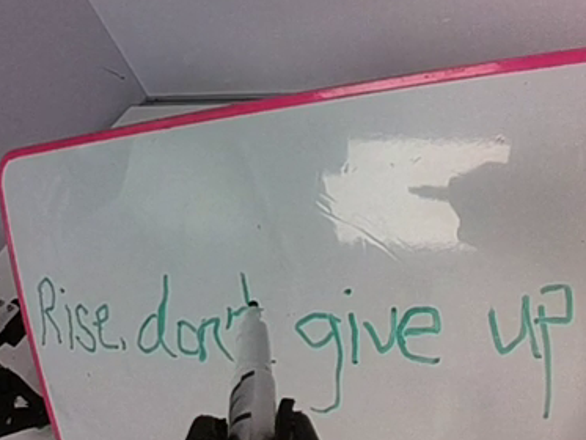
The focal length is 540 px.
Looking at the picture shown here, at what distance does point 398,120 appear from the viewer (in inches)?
8.30

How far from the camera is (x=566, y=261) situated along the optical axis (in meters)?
0.201

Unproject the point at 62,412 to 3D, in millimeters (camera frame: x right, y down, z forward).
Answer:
(-155, 136, 335)

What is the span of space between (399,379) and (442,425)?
1.22 inches

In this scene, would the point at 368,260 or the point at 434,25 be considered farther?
the point at 434,25

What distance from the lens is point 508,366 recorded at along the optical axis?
0.219m

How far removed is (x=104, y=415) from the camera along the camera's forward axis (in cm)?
31.8

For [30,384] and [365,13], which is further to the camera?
[365,13]

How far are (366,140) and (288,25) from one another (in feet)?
1.787

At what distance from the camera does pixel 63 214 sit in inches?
11.29

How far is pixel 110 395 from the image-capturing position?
1.018 ft

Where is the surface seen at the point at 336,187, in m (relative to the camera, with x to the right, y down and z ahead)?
(0.018, -0.013, 0.227)

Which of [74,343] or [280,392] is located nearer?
[280,392]

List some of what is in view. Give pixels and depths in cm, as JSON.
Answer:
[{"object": "marker", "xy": [247, 393], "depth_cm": 10.2}]

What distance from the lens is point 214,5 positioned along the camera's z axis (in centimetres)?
74.6

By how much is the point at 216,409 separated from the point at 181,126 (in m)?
0.151

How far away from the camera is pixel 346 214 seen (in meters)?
0.229

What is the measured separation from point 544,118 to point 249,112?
0.124 metres
